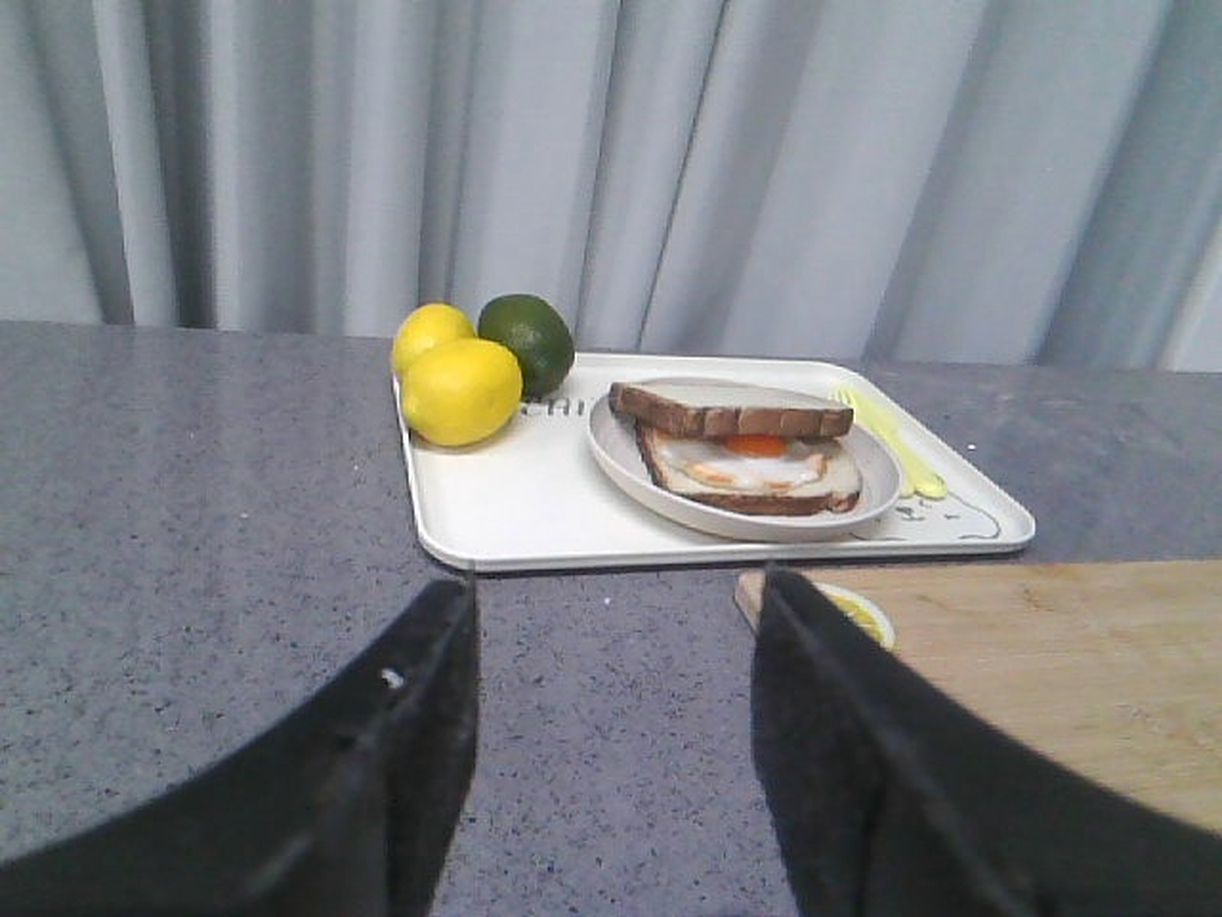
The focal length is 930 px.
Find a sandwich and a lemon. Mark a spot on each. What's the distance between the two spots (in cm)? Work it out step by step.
Sandwich: pixel (736, 447), depth ≈ 57.3 cm
Lemon: pixel (461, 392), depth ≈ 55.7 cm
Offset in the image plane ≈ 16.9 cm
Depth offset = 57.3 − 55.7 = 1.6 cm
Distance = √(offset in the image plane² + depth offset²) = √(16.9² + 1.6²) = 17.0 cm
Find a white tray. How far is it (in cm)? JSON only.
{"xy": [520, 501], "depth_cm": 53.9}
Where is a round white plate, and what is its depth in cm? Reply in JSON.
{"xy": [613, 434], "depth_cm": 61.9}
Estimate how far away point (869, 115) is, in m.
0.785
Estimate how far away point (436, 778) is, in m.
0.095
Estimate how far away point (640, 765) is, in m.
0.373
